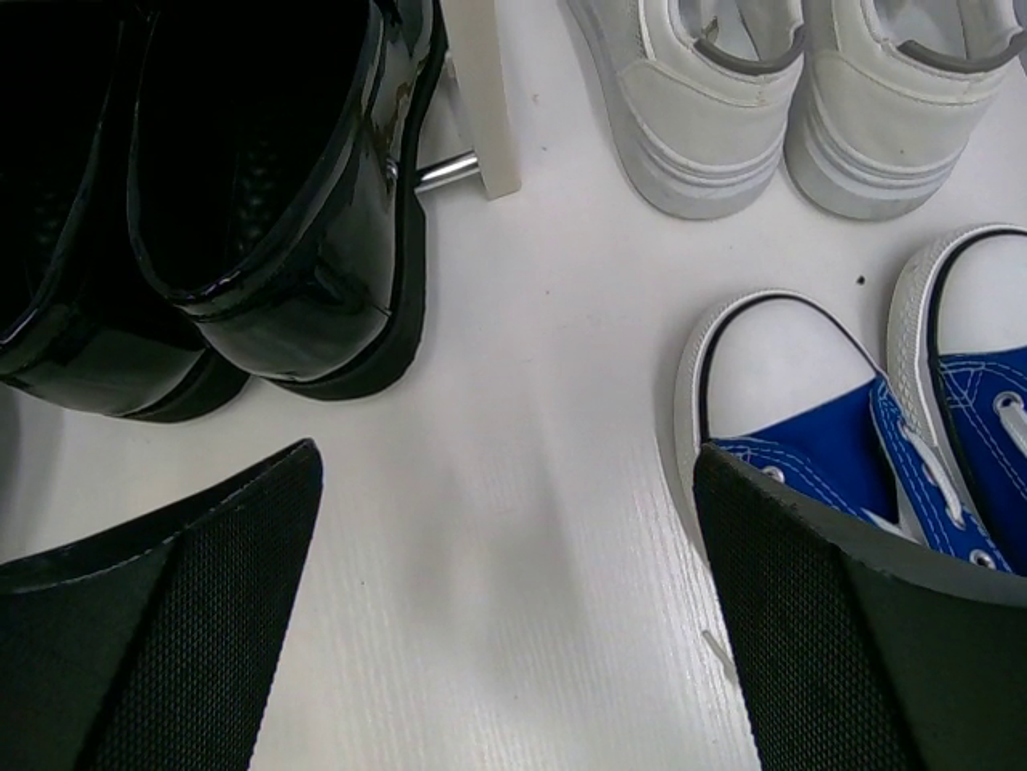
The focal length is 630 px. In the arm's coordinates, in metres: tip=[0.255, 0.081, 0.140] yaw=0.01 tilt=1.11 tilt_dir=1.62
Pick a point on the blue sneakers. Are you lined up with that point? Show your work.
Blue sneakers: at (901, 432)
Spot straight below the gripper: (533, 494)
Error right in the image: about 0.134 m
Error up in the image: about 0.019 m
Image right, in the arm's axes = (cos(yaw), sin(yaw)) = (cos(0.01), sin(0.01)) = (1.000, 0.010)
Image up, in the arm's axes = (-sin(yaw), cos(yaw)) = (-0.010, 1.000)
Move = error right * image right + error up * image up = 0.134 * (1.000, 0.010) + 0.019 * (-0.010, 1.000) = (0.134, 0.020) m
Target = tip + move = (0.255, 0.081) + (0.134, 0.020) = (0.389, 0.101) m
Length of the move = sqrt(0.134^2 + 0.020^2) = 0.135 m
Lined up (within 0.02 m)? 0.135 >= 0.02, so no
